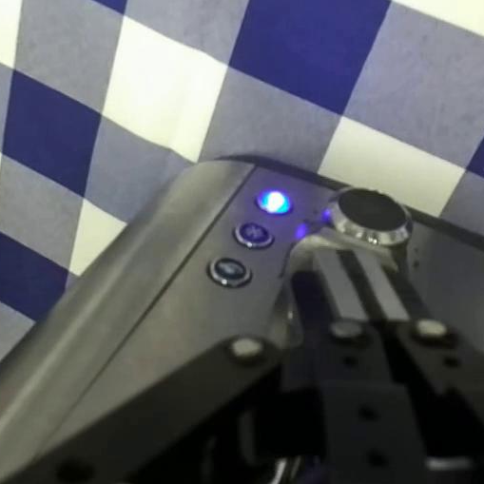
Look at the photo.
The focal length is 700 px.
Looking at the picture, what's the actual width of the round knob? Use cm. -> roughly 2.3 centimeters
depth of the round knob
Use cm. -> Looks like 19.6 centimeters.
